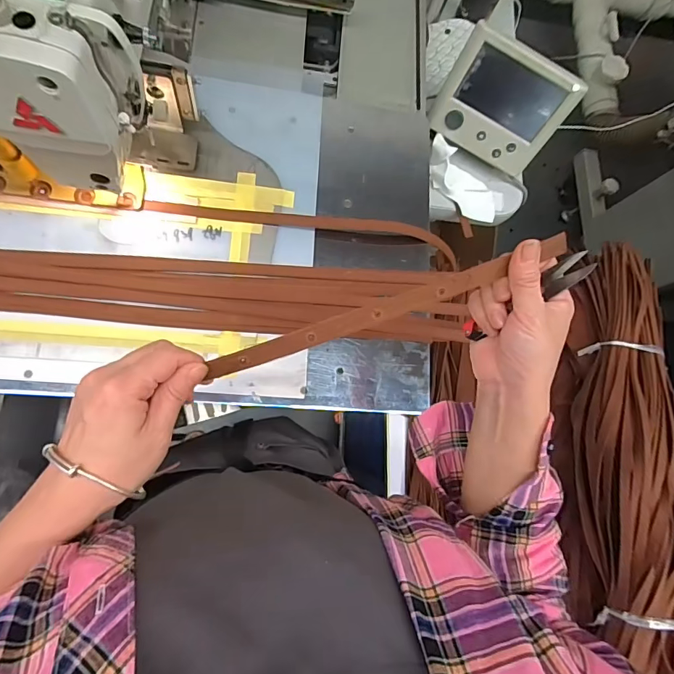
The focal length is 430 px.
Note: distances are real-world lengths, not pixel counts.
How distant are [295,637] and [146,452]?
134 mm

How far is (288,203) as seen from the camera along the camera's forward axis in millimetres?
592

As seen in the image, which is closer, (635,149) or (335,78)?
(335,78)

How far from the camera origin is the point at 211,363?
29.4 cm

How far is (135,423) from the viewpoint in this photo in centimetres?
25.4

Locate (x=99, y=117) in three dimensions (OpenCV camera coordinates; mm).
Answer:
(-199, -185, 359)

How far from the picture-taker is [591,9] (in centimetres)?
170.6

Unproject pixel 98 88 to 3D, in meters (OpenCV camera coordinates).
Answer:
(-0.195, -0.204, 0.350)

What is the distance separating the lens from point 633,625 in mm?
738

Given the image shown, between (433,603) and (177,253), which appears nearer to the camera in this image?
(433,603)

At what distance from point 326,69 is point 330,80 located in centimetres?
4.1

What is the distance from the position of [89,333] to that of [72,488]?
12.44 inches

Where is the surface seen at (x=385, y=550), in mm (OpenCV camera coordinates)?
(28, 123, 246)

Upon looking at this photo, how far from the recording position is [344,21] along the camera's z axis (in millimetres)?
680

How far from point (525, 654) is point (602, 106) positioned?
2071 millimetres

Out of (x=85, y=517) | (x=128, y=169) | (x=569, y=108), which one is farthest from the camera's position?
(x=569, y=108)

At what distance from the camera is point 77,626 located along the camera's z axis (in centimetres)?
18.5

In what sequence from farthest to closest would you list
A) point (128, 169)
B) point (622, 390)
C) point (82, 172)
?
point (622, 390), point (128, 169), point (82, 172)

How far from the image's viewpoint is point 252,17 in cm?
64.9

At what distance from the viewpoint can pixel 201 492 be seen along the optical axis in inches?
12.51

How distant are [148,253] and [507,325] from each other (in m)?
0.447

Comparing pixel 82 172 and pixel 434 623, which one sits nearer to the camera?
pixel 434 623

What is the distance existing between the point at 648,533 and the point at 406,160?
76.1 centimetres
